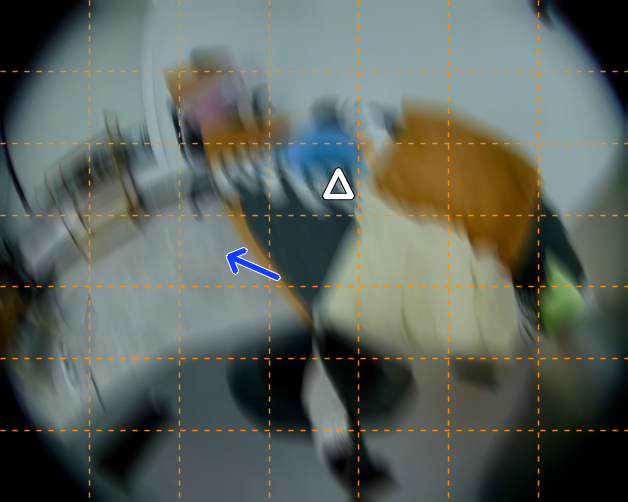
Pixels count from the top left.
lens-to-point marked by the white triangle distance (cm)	39.7
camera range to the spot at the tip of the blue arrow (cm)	65.8
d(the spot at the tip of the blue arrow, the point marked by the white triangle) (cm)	59.1
